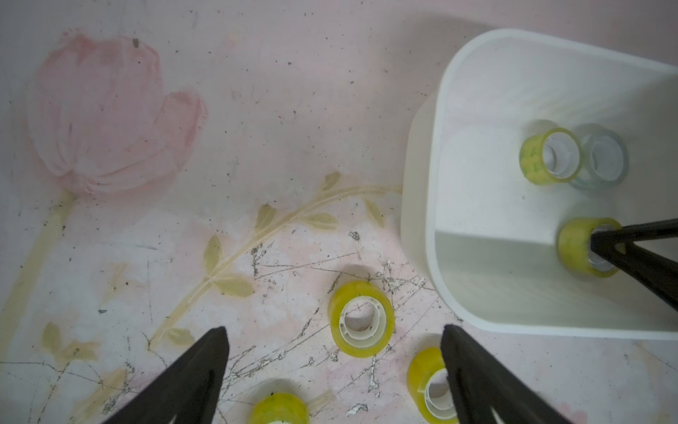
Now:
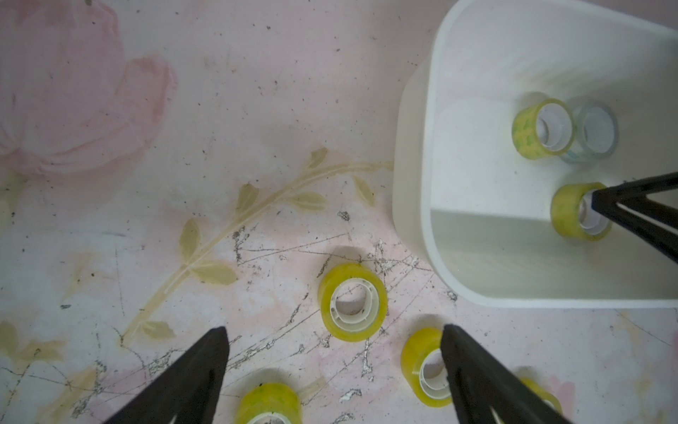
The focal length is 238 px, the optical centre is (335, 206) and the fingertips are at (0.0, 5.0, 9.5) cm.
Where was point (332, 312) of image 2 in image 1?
[341, 328]
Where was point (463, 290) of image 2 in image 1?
[465, 314]
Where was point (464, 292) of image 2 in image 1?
[466, 316]
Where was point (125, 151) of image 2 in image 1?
[160, 173]
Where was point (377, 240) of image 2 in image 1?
[386, 259]
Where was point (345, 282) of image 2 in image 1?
[354, 299]
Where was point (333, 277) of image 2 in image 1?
[342, 294]
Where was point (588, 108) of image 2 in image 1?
[596, 137]
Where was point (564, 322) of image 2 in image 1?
[575, 348]
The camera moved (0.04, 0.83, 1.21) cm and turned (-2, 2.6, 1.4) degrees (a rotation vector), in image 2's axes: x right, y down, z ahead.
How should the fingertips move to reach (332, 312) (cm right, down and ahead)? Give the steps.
Same point in image 1: (341, 328)
Lens distortion: small
Corrected for the turn = (341, 328) rotated by (2, -2.6, -1.4) degrees = (333, 318)
Disparity in y = 318 - 312 = 6 px, too small to triangulate
Depth ≈ 16.6 cm
Right of the camera ≈ -0.2 cm
Down from the camera ≈ 6.9 cm
Offset = (right, down, depth) - fingertips = (-0.2, 6.9, 16.6) - (0.0, 5.0, 9.5) = (-0.2, 1.9, 7.1) cm
Would the fingertips close on that exact spot? no
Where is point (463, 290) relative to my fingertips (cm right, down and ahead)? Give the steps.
Same point in image 1: (465, 314)
Lens distortion: small
Corrected for the turn = (465, 314) rotated by (2, -2.6, -1.4) degrees = (452, 299)
Disparity in x = 452 - 463 = -11 px
Pixels from centre = 452 - 335 = 117 px
Depth = (focal length × move right - pixels from centre × move ahead) / disparity = (238 × 0.04 - 117 × 1.21) / (-11) = (9.52 - 141.57) / (-11) = -132.05 / (-11) = 12.0 cm
Right of the camera ≈ 6.5 cm
Down from the camera ≈ 4.0 cm
Offset = (right, down, depth) - fingertips = (6.5, 4.0, 12.0) - (0.0, 5.0, 9.5) = (6.5, -1.0, 2.5) cm
Would the fingertips close on that exact spot? no
